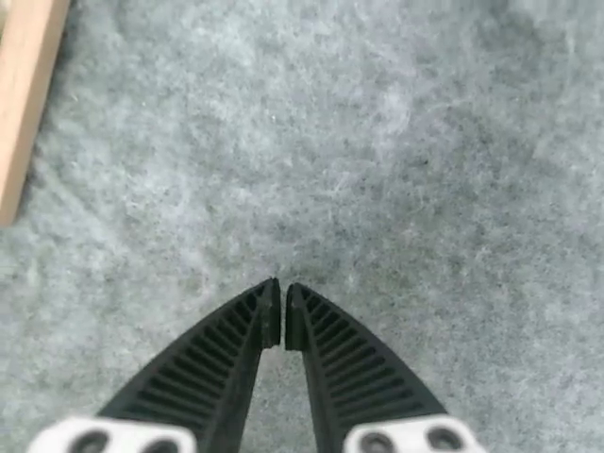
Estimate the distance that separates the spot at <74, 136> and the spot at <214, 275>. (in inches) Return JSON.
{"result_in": 2.3}
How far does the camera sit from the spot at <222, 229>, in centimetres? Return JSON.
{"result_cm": 13.1}
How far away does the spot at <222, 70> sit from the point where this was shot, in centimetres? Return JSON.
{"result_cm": 12.7}
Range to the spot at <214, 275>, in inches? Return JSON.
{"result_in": 5.2}
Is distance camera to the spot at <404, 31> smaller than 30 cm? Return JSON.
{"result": true}
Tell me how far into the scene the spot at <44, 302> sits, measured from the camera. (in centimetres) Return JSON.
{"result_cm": 12.8}
